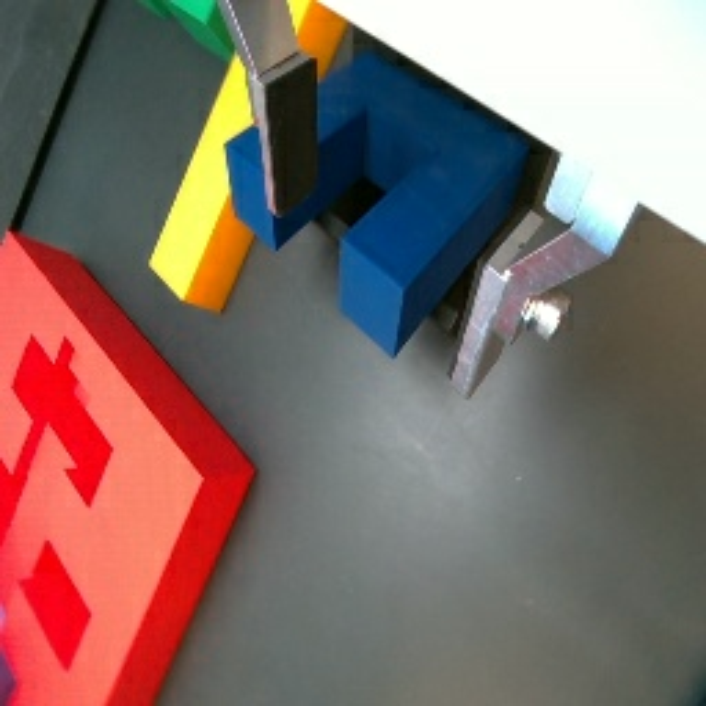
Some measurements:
From the camera's point of view, is the point at (x=34, y=117) more than 40 in away? Write 1 for yes and 0 for no.
0
What is the direct line distance between the point at (x=241, y=580) and the point at (x=34, y=117)?
Around 14.0 in, point to point.
Find the depth of the point at (x=621, y=660).
Around 7.7 in.
What's the z-distance of the point at (x=155, y=142) from the camera?
Roughly 13.4 in from the viewpoint.
